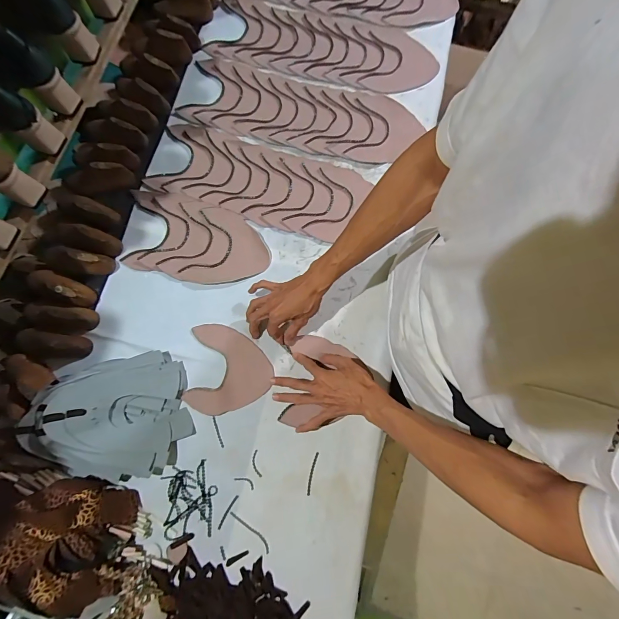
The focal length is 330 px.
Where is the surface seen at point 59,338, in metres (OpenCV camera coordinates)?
(-0.458, 0.053, 0.609)

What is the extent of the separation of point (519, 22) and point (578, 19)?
57 mm

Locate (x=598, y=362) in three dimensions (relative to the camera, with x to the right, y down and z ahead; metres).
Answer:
(0.161, 0.030, 0.184)

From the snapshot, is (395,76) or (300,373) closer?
(300,373)

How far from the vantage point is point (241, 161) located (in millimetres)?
703

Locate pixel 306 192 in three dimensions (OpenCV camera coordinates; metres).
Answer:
(-0.006, -0.241, 0.685)

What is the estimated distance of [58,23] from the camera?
0.575 meters

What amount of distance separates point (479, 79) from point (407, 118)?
0.506 meters

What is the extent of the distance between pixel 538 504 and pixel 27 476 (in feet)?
2.398

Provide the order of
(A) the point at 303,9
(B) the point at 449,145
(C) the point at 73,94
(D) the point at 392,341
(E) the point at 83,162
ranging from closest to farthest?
(B) the point at 449,145 < (D) the point at 392,341 < (C) the point at 73,94 < (E) the point at 83,162 < (A) the point at 303,9

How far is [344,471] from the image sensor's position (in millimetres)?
579

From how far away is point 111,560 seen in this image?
1.723 feet

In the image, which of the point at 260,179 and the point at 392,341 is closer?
the point at 392,341

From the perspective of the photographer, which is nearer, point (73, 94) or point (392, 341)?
point (392, 341)

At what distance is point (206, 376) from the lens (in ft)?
2.018

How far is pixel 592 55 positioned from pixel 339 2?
84.7cm

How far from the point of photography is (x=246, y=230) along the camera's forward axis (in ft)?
2.222

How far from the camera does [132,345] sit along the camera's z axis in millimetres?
630

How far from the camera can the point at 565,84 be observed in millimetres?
191

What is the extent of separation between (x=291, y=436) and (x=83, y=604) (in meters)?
0.393

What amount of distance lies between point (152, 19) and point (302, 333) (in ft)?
2.654

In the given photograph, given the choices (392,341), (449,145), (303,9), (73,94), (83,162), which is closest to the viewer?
(449,145)

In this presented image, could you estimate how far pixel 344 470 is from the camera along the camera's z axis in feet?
1.901
